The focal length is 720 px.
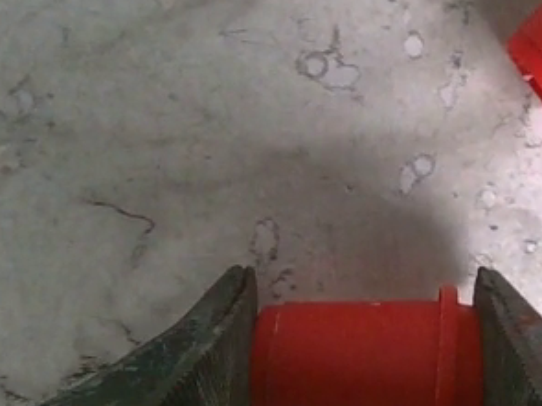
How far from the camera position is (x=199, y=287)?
15.5 cm

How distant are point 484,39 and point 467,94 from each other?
0.039ft

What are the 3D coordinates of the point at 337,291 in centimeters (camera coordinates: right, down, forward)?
(1.4, 1.9, 15.5)

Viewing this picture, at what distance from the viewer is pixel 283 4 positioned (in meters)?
0.14

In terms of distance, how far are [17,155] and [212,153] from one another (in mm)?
38

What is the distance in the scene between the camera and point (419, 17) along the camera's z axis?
0.474 feet

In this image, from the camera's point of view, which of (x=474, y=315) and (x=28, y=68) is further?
(x=28, y=68)

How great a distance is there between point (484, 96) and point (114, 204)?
8.0cm

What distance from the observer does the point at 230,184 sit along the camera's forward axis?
0.496ft

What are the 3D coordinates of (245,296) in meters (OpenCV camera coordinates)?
(-0.004, 0.016, 0.127)

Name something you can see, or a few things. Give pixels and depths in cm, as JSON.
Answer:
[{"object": "held red capsule", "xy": [346, 381], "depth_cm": 12.6}]

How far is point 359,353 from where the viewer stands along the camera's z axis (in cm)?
12.7

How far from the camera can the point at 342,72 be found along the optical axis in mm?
147

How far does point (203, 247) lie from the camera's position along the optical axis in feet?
0.50

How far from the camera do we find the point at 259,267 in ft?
0.51

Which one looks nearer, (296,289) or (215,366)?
(215,366)

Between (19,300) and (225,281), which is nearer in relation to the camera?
(225,281)

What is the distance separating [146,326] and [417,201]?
0.207 ft
